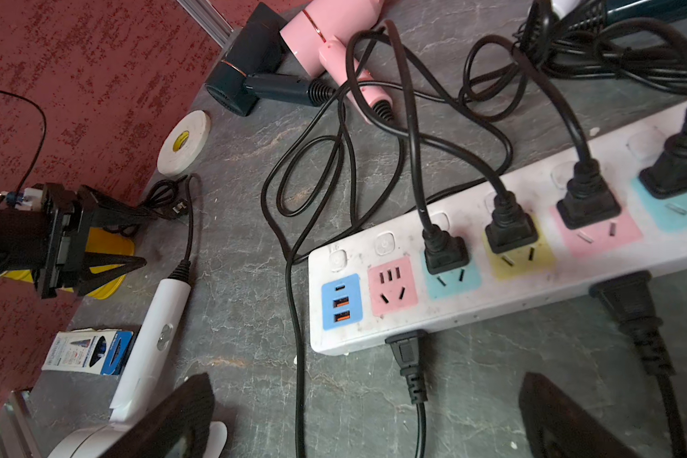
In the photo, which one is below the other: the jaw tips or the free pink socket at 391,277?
In the photo, the jaw tips are below the free pink socket at 391,277.
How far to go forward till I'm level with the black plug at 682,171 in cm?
8.3 cm ahead.
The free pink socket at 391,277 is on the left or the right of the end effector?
I'm going with right.
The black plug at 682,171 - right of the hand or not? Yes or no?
Yes.
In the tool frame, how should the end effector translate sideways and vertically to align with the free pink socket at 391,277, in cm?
It's 1.7 cm right and 4.5 cm down.
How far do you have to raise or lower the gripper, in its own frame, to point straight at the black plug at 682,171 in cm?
I'd say 4.0 cm up.
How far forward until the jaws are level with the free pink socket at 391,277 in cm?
11.8 cm from the fingertips.
